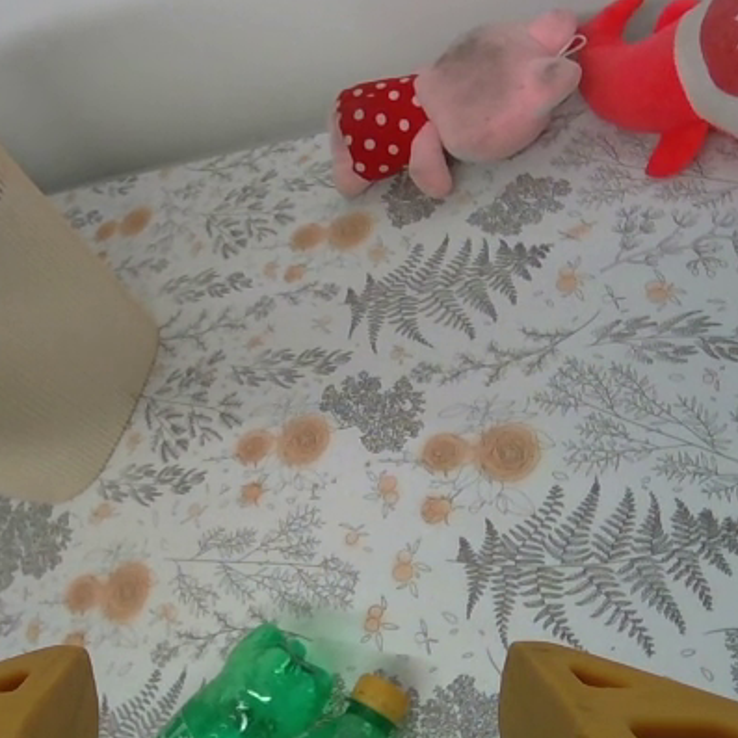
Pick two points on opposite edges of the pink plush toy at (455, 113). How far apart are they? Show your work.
True span ≈ 19.2 cm
Edges: (335, 171), (570, 60)
Span in pixels = √((570 − 335)² + (171 − 60)²) = 260 px
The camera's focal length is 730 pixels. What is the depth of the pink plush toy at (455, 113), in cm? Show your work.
Distance = focal length × true span / span in pixels = 730 × 19.2 / 260 = 53.9 cm
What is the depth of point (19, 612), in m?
0.581
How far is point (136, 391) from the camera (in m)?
0.631
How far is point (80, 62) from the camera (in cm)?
74.8
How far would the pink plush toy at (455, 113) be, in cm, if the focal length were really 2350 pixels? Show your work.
Distance = focal length × true span / span in pixels = 2350 × 19.2 / 260 = 173.5 cm
